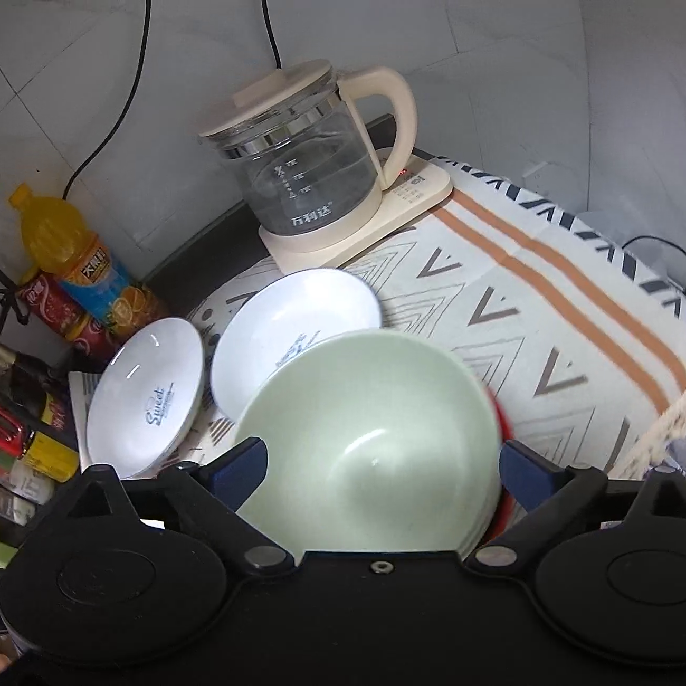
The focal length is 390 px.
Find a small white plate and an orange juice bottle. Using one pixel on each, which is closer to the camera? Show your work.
Small white plate: at (313, 306), depth ≈ 37.4 cm
Orange juice bottle: at (58, 239), depth ≈ 30.4 cm
Comparison: 30.4 < 37.4
Closer: orange juice bottle
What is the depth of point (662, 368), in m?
0.247
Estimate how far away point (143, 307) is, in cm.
42.3
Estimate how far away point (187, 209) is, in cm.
45.5
